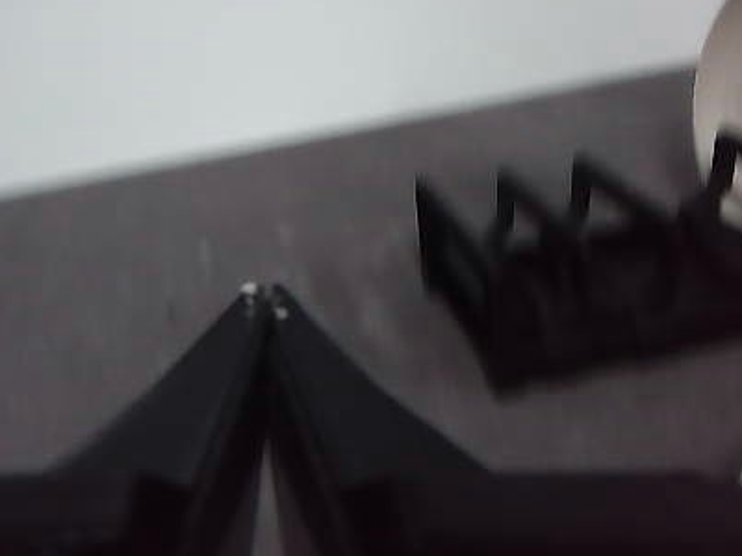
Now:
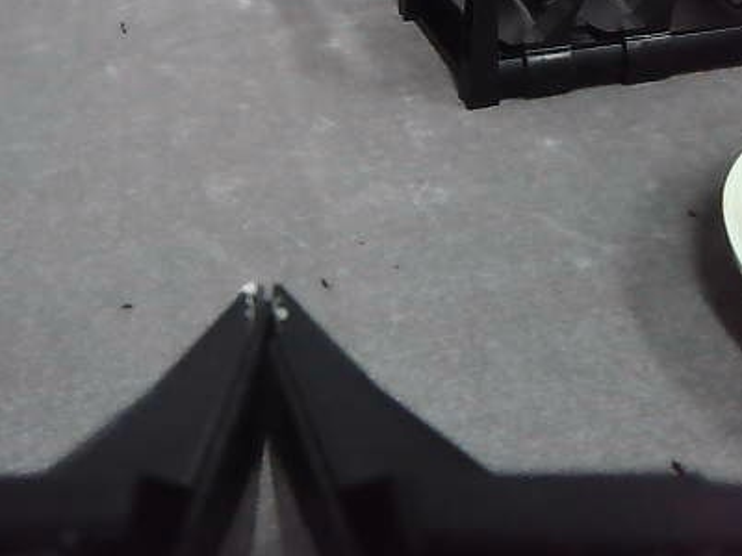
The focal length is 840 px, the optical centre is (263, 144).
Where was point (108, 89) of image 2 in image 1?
hidden
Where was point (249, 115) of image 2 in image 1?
hidden
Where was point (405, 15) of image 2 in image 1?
[429, 290]
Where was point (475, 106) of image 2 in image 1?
[502, 392]
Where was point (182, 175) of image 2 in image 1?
hidden
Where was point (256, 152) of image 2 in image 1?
hidden
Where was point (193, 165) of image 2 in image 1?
hidden
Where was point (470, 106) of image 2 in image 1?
[497, 393]
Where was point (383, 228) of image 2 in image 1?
hidden
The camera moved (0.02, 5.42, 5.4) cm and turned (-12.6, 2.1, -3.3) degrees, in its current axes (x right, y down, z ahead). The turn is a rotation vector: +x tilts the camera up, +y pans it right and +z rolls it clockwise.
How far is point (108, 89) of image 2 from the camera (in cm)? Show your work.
Same point in image 1: hidden, so can't triangulate
Estimated depth ≈ 44.5 cm
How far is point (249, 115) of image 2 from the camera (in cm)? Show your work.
Same point in image 1: hidden, so can't triangulate
Estimated depth ≈ 41.4 cm
